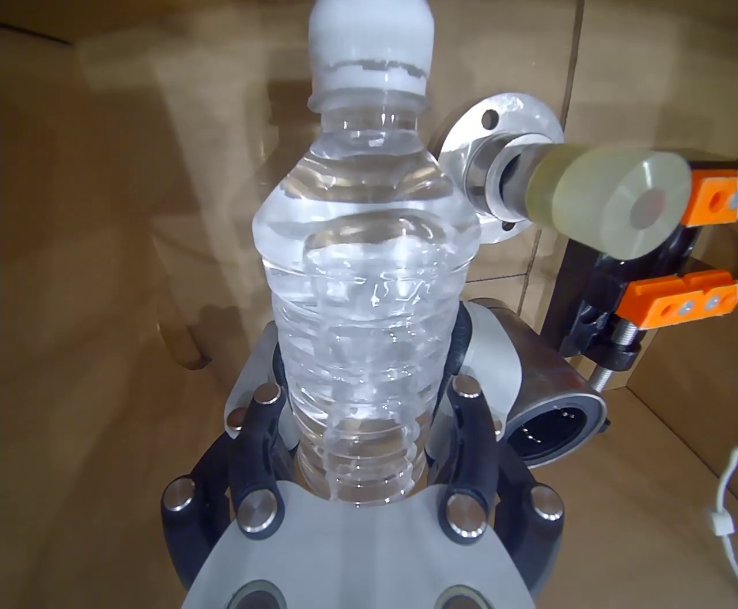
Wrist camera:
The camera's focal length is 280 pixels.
What's the range from the camera to the surface at (473, 50)? Round it. Reply in plain English. Answer: Approximately 10 cm.
What's the range from the camera to the surface at (643, 446)? Round it. Reply in plain English. Answer: Approximately 17 cm.
What's the range from the camera to the surface at (618, 105)? Round it. Reply in plain English. Answer: Approximately 11 cm.
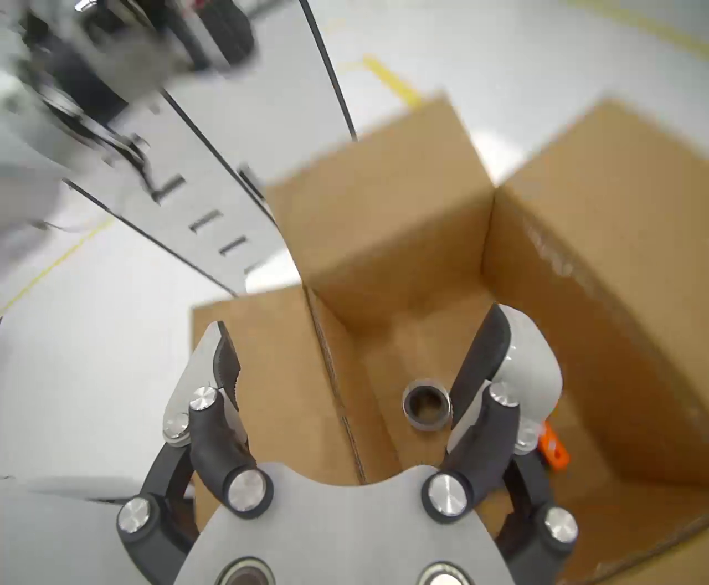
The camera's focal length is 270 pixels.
What's the range from the camera to the open cardboard box at pixel (388, 209)? Round it. Reply in plain English. Answer: Approximately 29 cm.
What's the range from the camera to the surface at (316, 441)? Round it. Reply in plain English. Answer: Approximately 22 cm.
What's the range from the camera to the surface at (594, 473)? Round it. Reply in plain English. Answer: Approximately 27 cm.
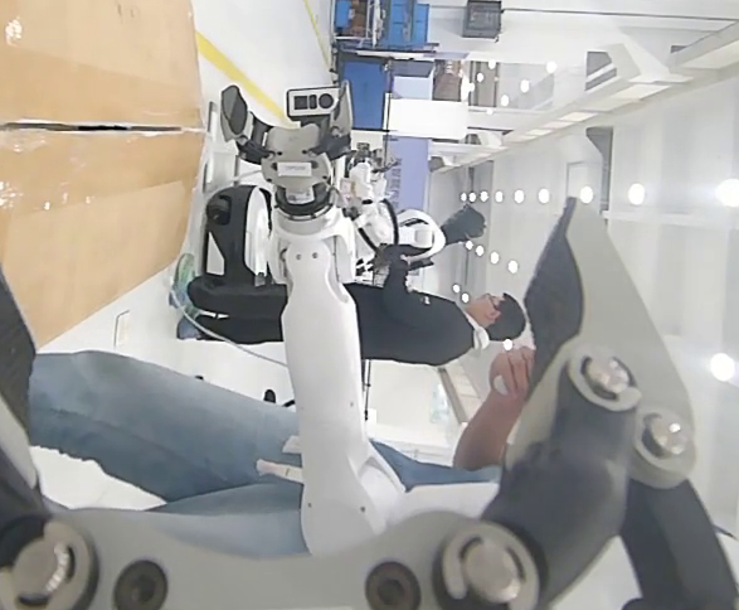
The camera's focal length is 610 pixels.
What's the range from the camera to the surface at (242, 47)? Round it. Reply in plain English. Answer: Approximately 364 cm.
What's the range from the camera to the surface at (97, 159)? Round it. Reply in plain English. Answer: Approximately 30 cm.
What's the range from the camera to the surface at (66, 212)? Round it. Reply in plain English. Answer: Approximately 29 cm.
